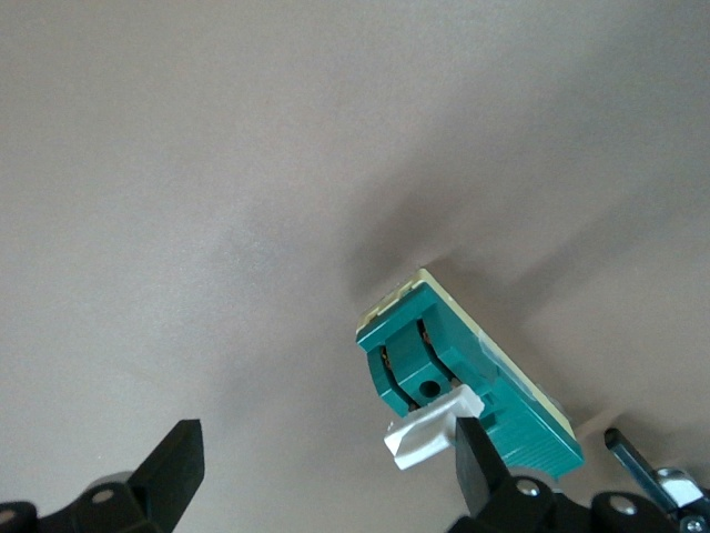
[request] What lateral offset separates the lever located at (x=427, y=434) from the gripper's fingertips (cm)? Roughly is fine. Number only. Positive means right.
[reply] +4
